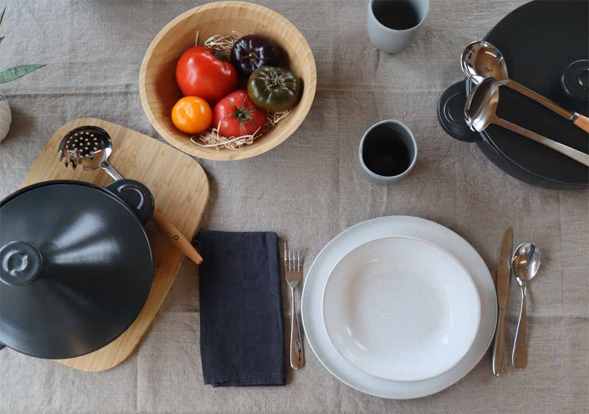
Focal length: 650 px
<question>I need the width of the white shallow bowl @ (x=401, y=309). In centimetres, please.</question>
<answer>Approximately 22.4 centimetres.</answer>
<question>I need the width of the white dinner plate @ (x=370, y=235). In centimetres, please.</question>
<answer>Approximately 27.7 centimetres.</answer>
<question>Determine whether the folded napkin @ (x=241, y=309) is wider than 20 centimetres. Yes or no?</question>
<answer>No.</answer>
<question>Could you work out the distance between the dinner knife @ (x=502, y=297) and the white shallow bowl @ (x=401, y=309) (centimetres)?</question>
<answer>Approximately 14.6 centimetres.</answer>
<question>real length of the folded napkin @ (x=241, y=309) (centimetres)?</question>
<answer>Approximately 22.5 centimetres.</answer>
